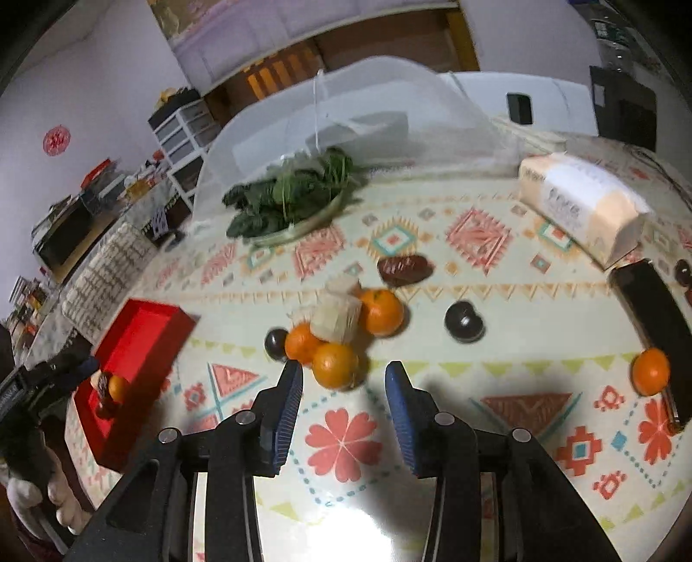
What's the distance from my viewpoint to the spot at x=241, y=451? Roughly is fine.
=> About 6 cm.
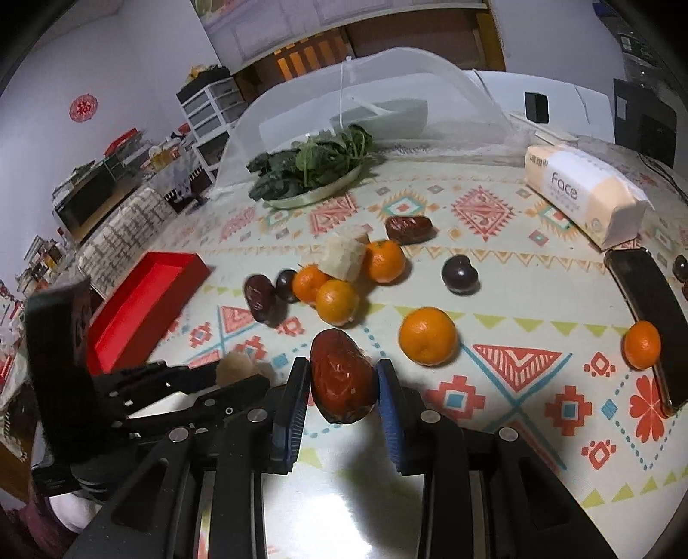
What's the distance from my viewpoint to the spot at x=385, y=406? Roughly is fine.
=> About 9 cm.
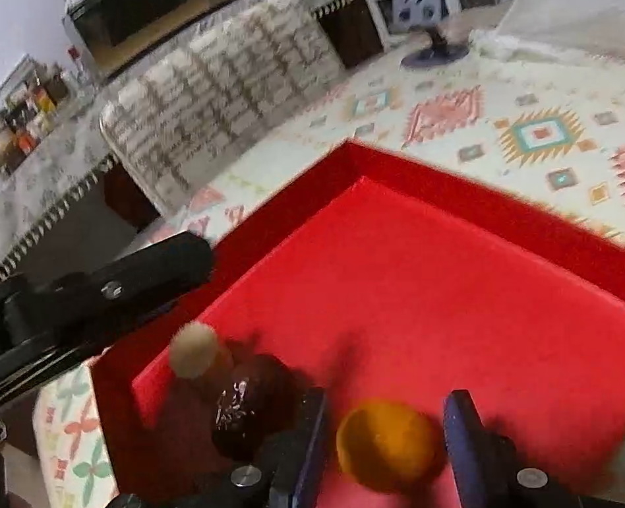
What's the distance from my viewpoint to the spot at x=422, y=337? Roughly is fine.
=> About 18 cm.
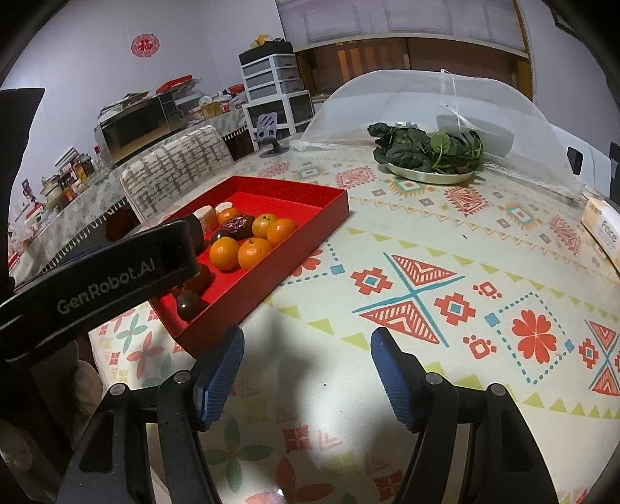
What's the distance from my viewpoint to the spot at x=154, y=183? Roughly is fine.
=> About 58 cm.
